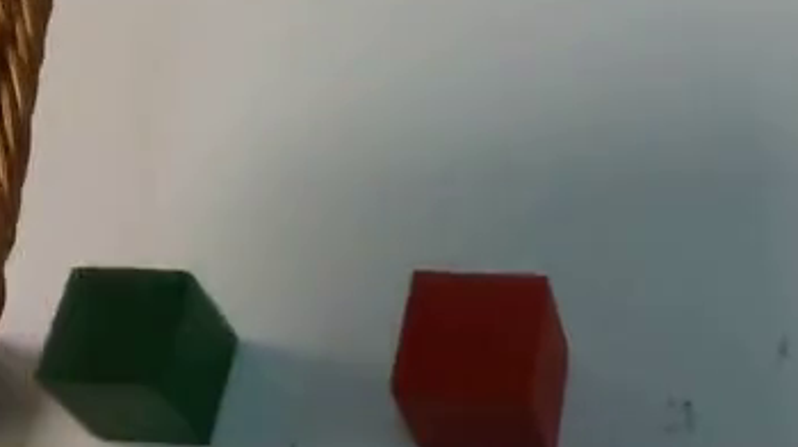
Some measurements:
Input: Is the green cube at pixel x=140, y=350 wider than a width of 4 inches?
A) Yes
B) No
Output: B
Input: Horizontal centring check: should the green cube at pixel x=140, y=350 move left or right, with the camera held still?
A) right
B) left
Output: A
